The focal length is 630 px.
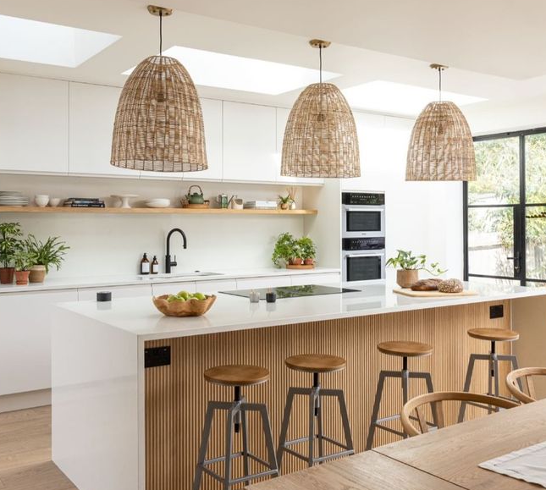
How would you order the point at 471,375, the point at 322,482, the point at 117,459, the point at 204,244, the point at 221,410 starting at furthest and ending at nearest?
the point at 204,244
the point at 471,375
the point at 221,410
the point at 117,459
the point at 322,482

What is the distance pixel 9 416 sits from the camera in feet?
15.0

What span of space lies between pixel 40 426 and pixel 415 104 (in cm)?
479

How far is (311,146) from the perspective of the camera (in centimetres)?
352

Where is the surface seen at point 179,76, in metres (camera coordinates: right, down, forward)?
(-0.43, -0.78, 2.92)

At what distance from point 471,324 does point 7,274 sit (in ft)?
11.4

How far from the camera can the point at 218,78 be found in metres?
5.38

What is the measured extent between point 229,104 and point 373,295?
276cm

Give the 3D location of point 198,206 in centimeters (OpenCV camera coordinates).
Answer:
(-71, -37, 597)

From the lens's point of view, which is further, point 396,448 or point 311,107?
point 311,107

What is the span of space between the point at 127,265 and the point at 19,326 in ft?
4.34

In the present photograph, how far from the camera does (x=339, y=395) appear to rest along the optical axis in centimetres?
318

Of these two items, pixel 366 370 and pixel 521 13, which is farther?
pixel 366 370

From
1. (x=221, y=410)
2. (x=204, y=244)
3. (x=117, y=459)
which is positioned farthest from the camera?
(x=204, y=244)

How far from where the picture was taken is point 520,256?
664cm

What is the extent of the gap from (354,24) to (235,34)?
950 mm

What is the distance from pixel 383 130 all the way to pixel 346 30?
3437mm

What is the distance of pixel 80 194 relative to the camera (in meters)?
5.53

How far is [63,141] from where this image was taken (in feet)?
16.6

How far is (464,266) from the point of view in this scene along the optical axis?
7.33 metres

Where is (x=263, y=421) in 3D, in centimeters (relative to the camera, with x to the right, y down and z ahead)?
(-4, 82, 292)

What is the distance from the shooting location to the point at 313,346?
11.8 feet
